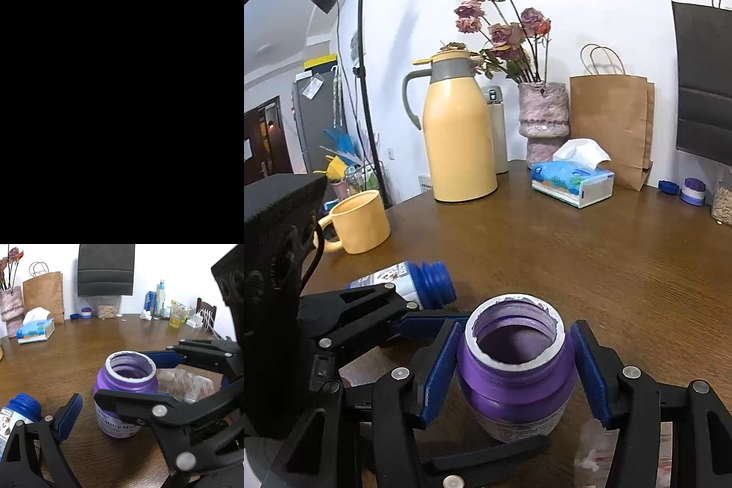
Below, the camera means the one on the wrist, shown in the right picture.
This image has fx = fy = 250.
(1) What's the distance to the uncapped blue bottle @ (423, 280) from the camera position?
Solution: about 21.1 cm
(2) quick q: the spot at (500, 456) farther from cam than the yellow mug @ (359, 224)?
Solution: no
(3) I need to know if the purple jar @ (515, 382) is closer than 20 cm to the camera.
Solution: yes
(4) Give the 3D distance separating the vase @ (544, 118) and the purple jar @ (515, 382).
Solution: about 59.4 cm
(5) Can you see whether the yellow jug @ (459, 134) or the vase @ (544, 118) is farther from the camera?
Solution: the vase
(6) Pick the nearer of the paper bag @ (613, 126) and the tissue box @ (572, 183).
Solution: the tissue box
